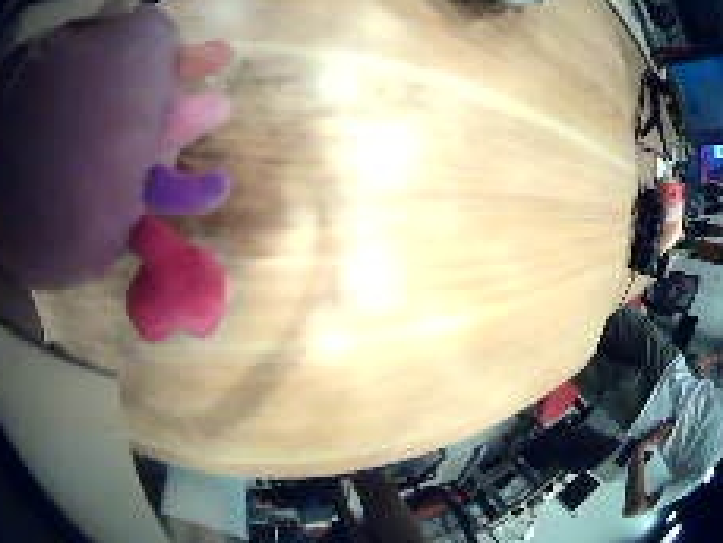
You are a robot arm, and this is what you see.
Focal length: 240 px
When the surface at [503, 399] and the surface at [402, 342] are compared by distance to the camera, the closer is the surface at [402, 342].
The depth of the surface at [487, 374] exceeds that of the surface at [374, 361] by 4.0 centimeters.
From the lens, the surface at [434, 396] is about 18.3 centimeters away.
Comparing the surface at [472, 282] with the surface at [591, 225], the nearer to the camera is the surface at [472, 282].
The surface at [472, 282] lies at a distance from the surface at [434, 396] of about 10.1 centimeters.
